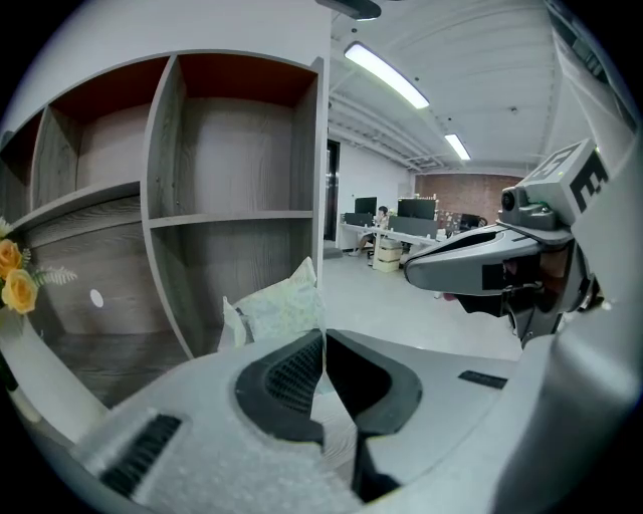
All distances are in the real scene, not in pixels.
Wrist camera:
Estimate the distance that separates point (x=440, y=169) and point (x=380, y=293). 162.2 inches
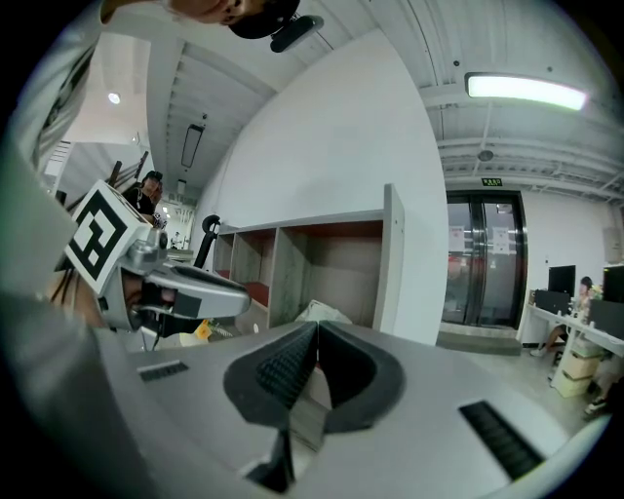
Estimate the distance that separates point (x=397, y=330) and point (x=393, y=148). 16.9 inches
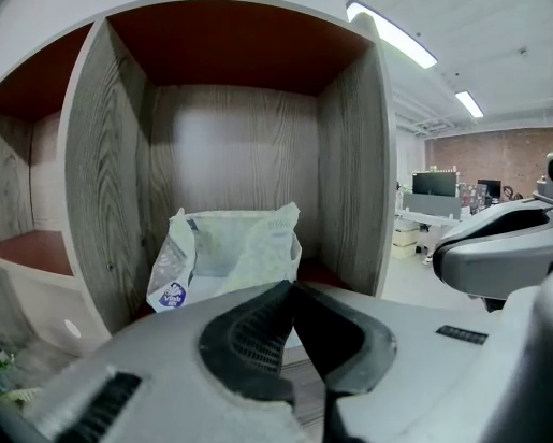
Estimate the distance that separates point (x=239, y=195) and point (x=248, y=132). 3.3 inches
